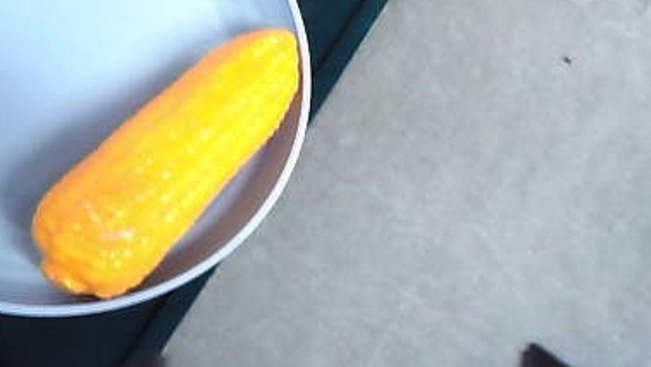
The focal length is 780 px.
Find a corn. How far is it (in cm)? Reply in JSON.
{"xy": [128, 202], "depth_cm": 28.4}
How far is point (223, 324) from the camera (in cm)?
33.3
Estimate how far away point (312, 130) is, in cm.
36.7
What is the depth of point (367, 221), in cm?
36.7
